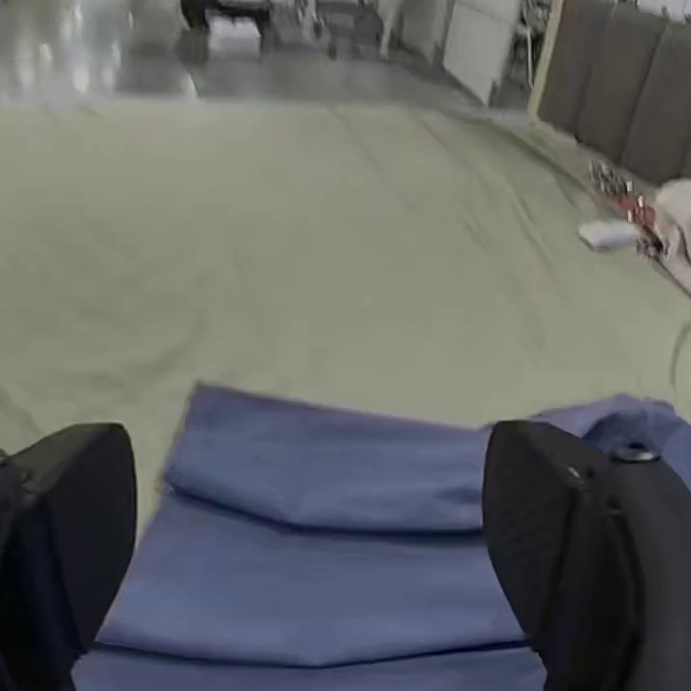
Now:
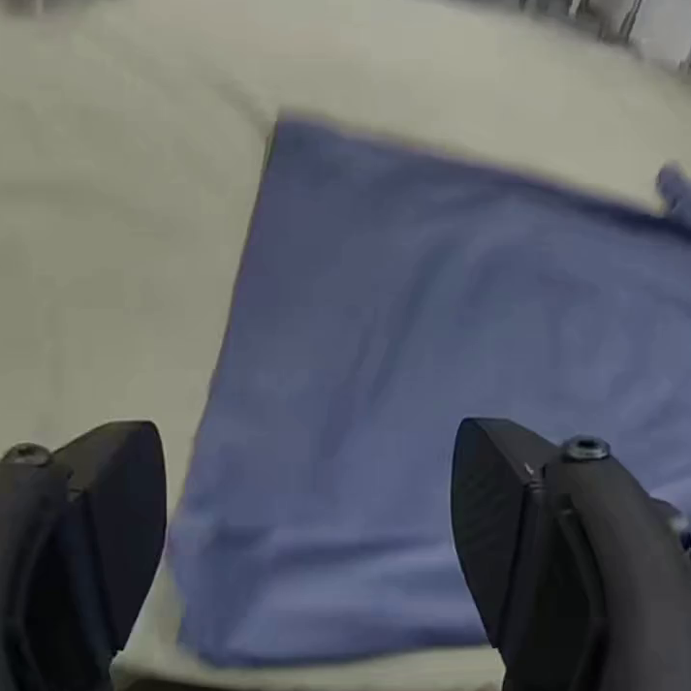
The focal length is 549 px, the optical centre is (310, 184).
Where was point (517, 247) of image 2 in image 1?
[204, 432]
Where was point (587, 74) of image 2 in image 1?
[353, 150]
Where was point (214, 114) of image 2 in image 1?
out of view
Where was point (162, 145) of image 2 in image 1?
out of view
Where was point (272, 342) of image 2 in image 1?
out of view
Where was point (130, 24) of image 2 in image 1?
out of view
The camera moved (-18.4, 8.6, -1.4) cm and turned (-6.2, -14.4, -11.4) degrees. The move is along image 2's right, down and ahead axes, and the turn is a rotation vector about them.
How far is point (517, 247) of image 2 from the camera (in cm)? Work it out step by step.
In image 1: (204, 432)
Lens distortion: too large to triangulate
Estimated depth ~ 43.7 cm
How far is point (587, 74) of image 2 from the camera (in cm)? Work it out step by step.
In image 1: (353, 150)
Lens distortion: too large to triangulate
Estimated depth ~ 94.6 cm
